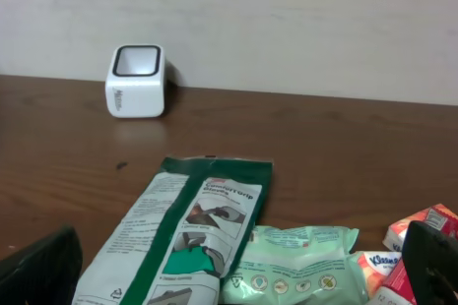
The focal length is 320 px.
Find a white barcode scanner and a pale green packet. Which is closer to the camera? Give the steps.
White barcode scanner: at (135, 80), depth ≈ 48.9 cm
Pale green packet: at (296, 270), depth ≈ 26.0 cm
Depths: 26.0 < 48.9
Closer: pale green packet
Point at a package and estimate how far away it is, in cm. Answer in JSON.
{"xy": [165, 257], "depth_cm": 25.7}
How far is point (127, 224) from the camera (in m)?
0.305
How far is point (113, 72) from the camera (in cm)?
50.0
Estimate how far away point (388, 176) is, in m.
0.403
